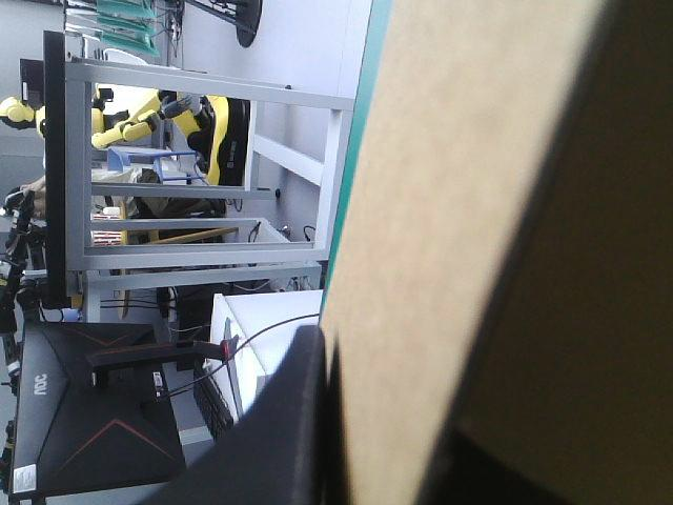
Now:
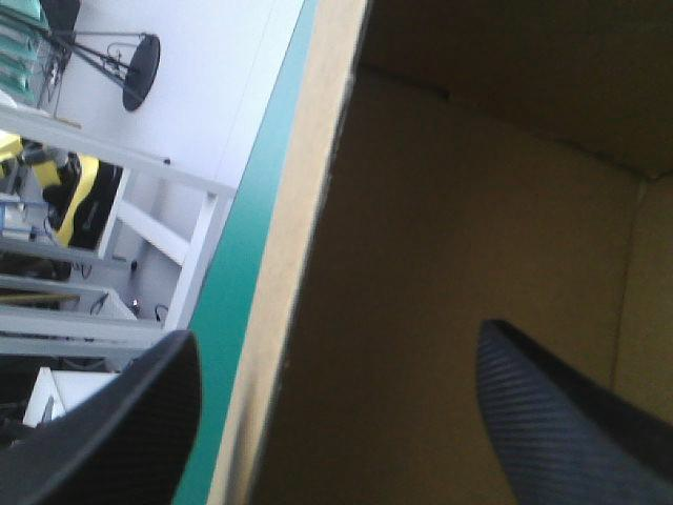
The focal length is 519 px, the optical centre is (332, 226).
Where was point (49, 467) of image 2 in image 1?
on the gripper
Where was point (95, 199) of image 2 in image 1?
[232, 138]
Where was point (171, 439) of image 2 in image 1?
on the gripper
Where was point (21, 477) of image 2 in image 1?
on the gripper
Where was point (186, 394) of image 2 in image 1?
on the gripper
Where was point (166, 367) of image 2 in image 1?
on the gripper
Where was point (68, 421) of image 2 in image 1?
on the gripper
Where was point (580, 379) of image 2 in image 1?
on the gripper
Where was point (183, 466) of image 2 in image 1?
on the gripper
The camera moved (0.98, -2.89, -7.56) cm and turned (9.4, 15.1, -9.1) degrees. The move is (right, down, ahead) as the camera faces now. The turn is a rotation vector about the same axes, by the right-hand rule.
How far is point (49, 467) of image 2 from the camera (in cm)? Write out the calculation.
Same point in image 1: it moves with the camera, so can't triangulate
Depth by eye: about 6.7 cm
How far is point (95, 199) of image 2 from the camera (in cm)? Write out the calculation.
Same point in image 1: (232, 138)
Lens distortion: small
Without the rotation = (232, 138) rotated by (-9.4, -15.1, 9.1) degrees = (92, 193)
Disparity in y = 193 - 199 = -6 px, too small to triangulate
Depth by eye: about 310.6 cm
